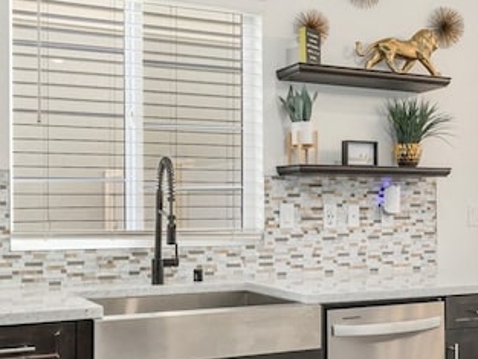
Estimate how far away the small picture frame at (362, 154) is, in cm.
361.9
